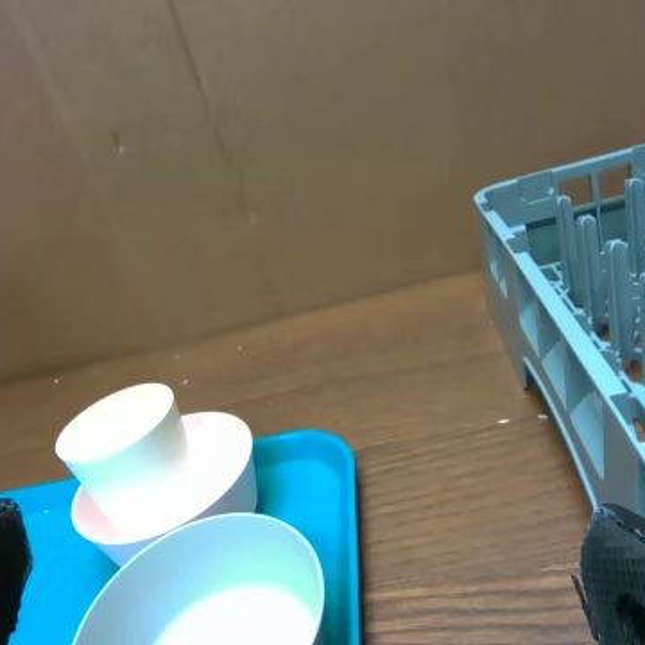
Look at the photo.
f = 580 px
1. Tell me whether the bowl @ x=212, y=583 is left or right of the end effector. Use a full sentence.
To reach the bowl @ x=212, y=583, the hand has to go left.
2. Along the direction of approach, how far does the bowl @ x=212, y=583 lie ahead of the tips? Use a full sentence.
The gripper's remaining advance to be level with the bowl @ x=212, y=583 is 15.4 centimetres.
